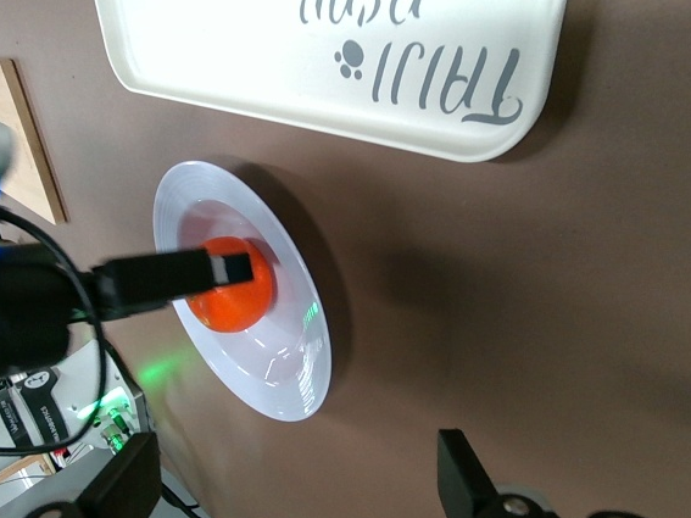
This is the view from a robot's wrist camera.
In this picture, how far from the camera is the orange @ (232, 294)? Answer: 13 inches, roughly.
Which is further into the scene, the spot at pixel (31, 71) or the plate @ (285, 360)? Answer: The spot at pixel (31, 71) is the more distant one.
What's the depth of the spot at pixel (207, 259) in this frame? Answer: 12 inches, roughly.
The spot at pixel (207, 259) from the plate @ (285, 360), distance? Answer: Just about 5 inches.
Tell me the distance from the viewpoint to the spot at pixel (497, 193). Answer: Maybe 9 inches.
